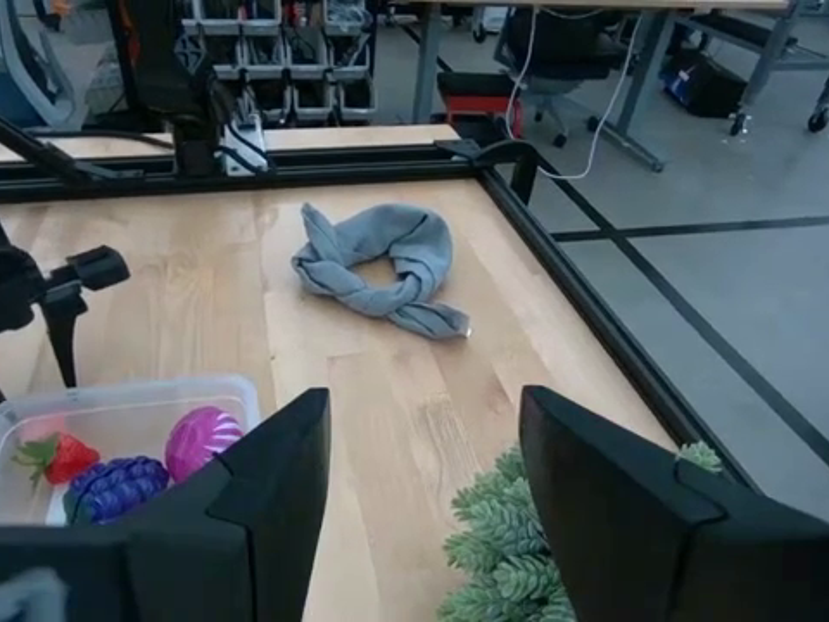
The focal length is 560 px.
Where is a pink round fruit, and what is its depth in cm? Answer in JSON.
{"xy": [204, 434], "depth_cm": 35.7}
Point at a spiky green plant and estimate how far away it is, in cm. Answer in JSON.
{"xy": [512, 593], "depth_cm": 23.5}
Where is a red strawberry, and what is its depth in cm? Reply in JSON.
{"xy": [59, 456], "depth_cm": 36.2}
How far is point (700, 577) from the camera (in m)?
0.056
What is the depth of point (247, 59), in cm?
222.1
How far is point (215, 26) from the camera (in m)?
2.106
